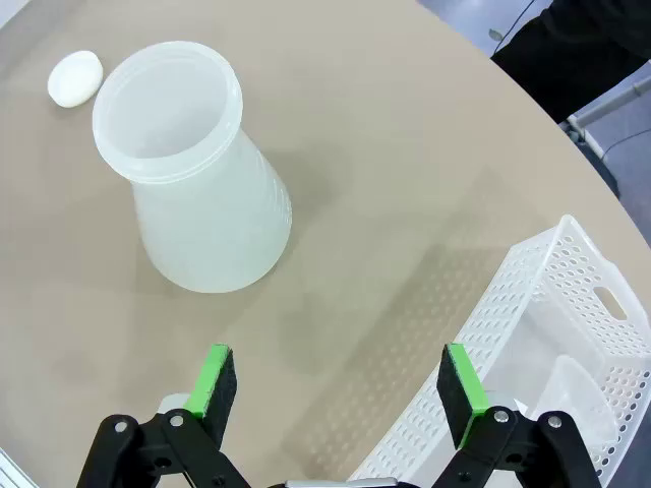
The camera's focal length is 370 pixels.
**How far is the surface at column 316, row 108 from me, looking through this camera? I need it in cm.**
Approximately 28.5 centimeters.

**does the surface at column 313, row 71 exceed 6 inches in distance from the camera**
yes

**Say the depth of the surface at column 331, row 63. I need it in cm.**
29.3 centimeters from the camera.

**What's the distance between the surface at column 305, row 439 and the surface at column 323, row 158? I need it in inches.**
8.5 inches or so.

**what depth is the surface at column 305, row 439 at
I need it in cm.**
I'd say 25.1 centimeters.

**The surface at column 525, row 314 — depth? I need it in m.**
Maybe 0.295 meters.

